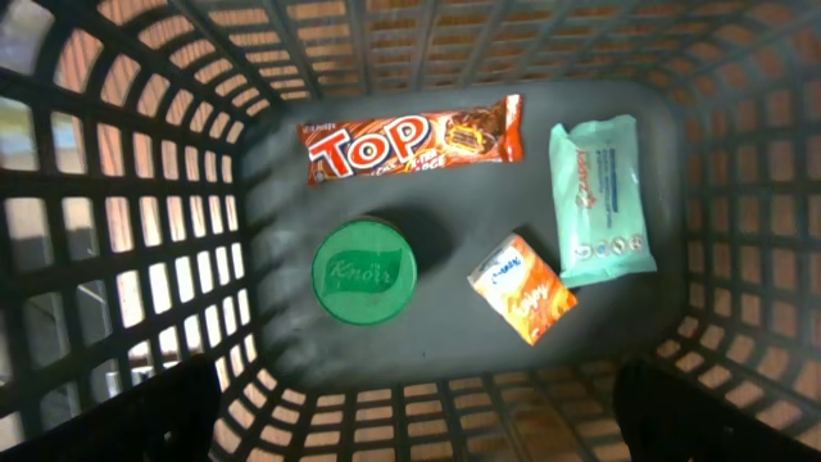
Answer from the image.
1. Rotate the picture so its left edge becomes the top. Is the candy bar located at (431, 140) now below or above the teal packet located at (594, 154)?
above
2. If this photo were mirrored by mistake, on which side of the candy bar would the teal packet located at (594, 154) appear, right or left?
left
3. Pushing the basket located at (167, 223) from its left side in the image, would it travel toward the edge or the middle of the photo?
the middle
